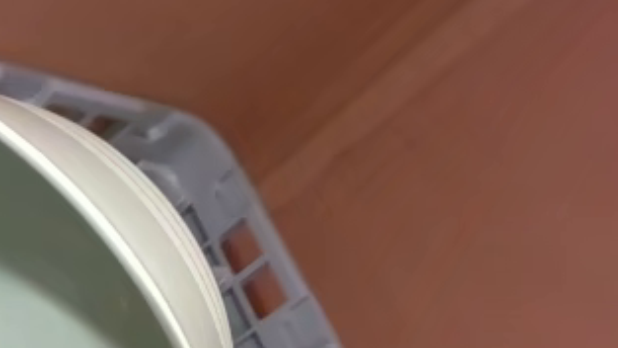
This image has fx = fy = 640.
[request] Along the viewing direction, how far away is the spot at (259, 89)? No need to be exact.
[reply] 42cm from the camera.
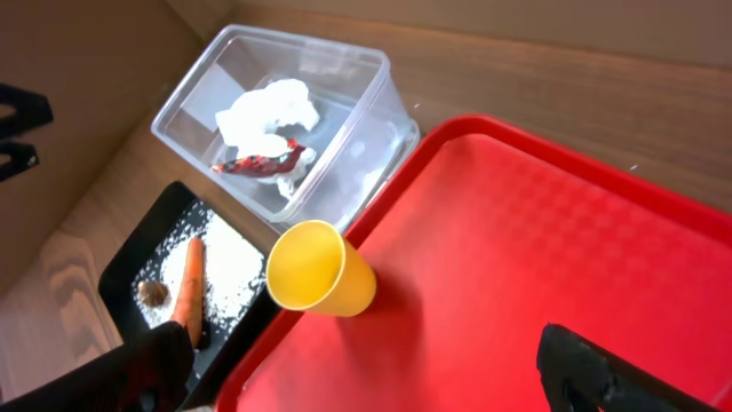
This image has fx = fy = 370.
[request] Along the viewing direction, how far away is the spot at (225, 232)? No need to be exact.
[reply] 49cm from the camera.
